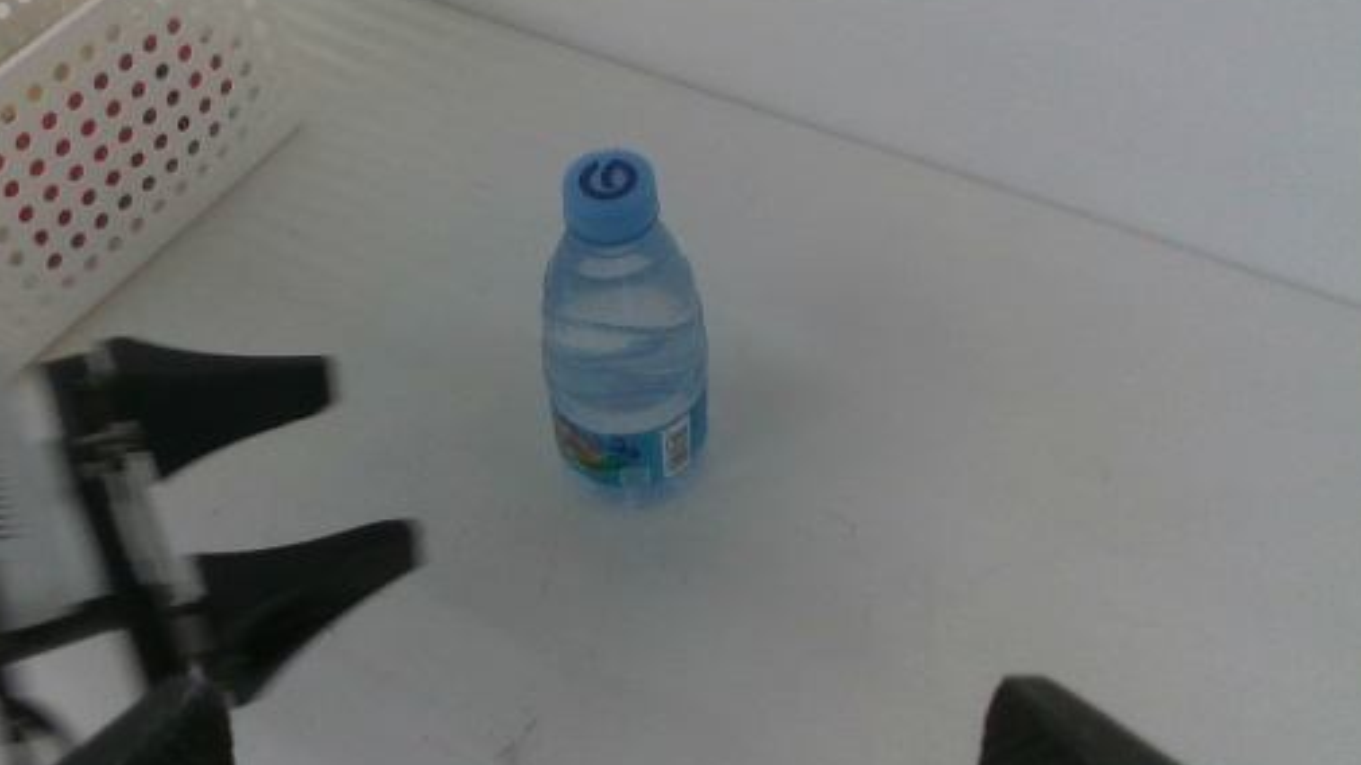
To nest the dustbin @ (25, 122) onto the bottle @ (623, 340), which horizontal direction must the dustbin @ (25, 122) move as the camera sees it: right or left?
Right
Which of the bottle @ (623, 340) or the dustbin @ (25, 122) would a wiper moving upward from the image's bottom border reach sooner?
The bottle
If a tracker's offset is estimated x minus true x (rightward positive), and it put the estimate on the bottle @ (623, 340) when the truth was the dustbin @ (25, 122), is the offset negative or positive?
Positive
